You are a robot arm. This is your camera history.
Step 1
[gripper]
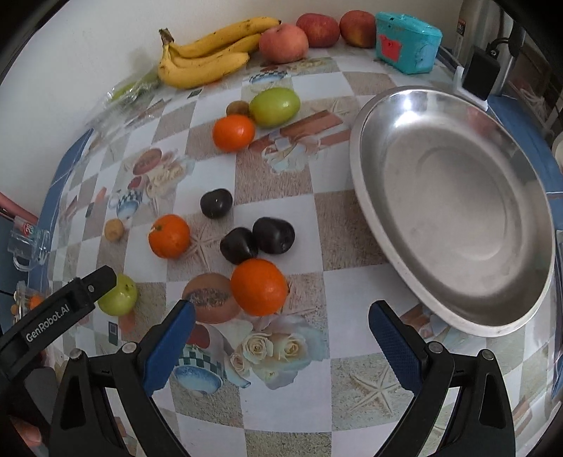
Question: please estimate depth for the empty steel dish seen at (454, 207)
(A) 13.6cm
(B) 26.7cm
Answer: (A) 13.6cm

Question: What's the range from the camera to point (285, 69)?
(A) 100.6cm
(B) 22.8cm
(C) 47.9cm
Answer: (B) 22.8cm

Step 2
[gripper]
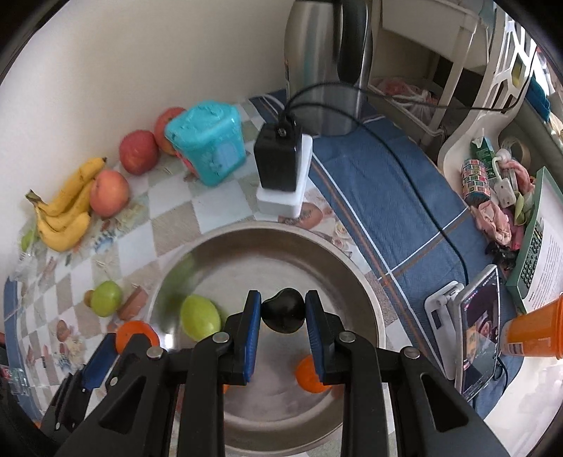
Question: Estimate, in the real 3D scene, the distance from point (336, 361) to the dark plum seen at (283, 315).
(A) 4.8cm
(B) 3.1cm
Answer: (A) 4.8cm

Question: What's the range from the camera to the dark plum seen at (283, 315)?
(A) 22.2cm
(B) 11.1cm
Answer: (B) 11.1cm

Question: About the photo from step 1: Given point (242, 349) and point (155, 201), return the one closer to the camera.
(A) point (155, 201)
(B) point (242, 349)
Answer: (B) point (242, 349)

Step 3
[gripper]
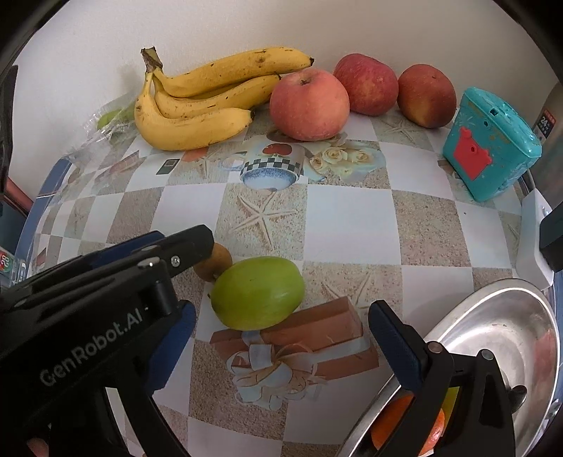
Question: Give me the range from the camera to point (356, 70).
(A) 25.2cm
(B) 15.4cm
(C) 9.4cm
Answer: (B) 15.4cm

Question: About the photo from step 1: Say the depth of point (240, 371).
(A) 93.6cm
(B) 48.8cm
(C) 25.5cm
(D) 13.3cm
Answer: (D) 13.3cm

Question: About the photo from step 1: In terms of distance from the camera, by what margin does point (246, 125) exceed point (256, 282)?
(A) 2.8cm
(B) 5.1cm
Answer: (B) 5.1cm

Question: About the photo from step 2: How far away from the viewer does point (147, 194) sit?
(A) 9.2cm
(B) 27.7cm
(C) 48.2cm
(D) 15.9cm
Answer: (B) 27.7cm

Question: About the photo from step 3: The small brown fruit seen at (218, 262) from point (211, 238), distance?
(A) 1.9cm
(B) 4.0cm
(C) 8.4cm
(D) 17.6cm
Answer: (A) 1.9cm

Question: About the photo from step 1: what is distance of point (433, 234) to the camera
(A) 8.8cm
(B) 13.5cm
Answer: (B) 13.5cm

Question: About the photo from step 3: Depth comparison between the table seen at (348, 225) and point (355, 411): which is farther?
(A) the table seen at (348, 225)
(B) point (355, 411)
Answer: (A) the table seen at (348, 225)

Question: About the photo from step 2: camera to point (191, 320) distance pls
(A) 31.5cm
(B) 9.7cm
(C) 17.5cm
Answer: (C) 17.5cm

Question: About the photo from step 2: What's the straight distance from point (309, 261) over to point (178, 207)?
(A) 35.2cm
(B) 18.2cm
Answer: (B) 18.2cm

